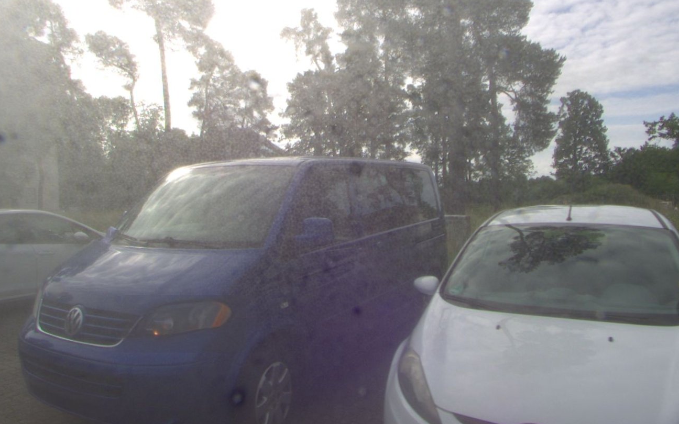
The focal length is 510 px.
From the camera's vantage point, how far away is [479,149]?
54.0m

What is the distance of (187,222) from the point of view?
3.71 metres

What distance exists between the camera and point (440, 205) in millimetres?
6352

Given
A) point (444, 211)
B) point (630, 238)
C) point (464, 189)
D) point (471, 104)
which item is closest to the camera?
point (630, 238)

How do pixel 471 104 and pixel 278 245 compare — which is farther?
pixel 471 104

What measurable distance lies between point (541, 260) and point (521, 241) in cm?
22

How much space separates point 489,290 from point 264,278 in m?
2.11

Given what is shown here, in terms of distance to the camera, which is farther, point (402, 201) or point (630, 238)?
point (402, 201)

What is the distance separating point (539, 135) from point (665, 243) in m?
42.4

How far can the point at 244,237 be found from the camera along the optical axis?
3386 mm

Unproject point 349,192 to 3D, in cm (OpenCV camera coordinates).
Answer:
(8, -16, 440)

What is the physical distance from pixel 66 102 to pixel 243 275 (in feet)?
218

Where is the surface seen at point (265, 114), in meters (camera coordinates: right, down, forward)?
(-8.78, -11.10, 60.58)

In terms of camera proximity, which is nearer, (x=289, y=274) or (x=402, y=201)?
(x=289, y=274)

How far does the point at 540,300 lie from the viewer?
164 inches

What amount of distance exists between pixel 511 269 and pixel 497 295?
322 millimetres

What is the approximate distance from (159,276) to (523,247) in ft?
11.3

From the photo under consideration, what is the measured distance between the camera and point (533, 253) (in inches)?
167

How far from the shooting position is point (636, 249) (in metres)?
3.84

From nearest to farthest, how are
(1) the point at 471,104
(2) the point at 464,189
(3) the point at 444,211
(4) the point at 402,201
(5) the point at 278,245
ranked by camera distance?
(5) the point at 278,245 → (4) the point at 402,201 → (3) the point at 444,211 → (2) the point at 464,189 → (1) the point at 471,104

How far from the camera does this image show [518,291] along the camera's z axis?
168 inches

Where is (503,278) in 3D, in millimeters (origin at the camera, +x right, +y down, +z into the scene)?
(1374, 540, 4393)

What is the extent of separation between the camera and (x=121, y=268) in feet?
10.6
